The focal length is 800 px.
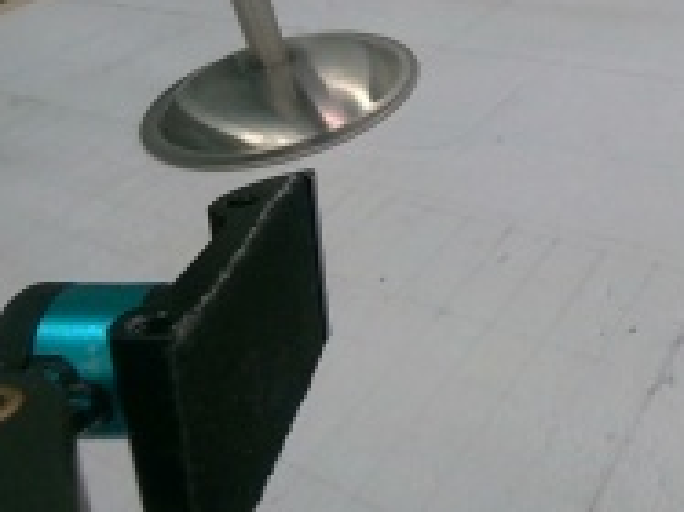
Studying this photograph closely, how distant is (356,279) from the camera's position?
0.299 meters

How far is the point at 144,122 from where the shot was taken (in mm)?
443

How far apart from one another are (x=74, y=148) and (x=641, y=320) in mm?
313

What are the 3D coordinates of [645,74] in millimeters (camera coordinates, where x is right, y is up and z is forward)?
(148, 88, 365)

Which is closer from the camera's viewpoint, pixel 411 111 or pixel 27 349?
pixel 27 349

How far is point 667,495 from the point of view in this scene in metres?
0.197

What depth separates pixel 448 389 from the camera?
245 millimetres

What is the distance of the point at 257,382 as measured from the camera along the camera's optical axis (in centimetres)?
8.5

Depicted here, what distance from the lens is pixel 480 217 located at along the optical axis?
1.013 ft

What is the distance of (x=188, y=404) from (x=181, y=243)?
11.04 inches

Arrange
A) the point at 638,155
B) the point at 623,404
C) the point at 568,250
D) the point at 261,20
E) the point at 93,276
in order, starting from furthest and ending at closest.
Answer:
1. the point at 261,20
2. the point at 93,276
3. the point at 638,155
4. the point at 568,250
5. the point at 623,404

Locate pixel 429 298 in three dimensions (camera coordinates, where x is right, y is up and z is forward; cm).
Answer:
(3.1, -1.5, 28.0)

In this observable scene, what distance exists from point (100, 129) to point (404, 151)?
18.1 cm

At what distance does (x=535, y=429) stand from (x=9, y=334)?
0.563ft

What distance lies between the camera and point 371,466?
0.233 m

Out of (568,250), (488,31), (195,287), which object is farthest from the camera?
(488,31)

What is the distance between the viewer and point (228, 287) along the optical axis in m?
0.080

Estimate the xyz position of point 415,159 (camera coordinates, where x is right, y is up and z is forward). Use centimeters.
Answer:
(3.3, 4.3, 35.5)

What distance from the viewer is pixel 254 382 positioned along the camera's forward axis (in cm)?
8.4

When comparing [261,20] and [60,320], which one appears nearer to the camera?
[60,320]

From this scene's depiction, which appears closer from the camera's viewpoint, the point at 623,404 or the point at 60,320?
the point at 60,320

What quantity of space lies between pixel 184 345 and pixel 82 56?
0.523m

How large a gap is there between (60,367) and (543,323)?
19.9cm
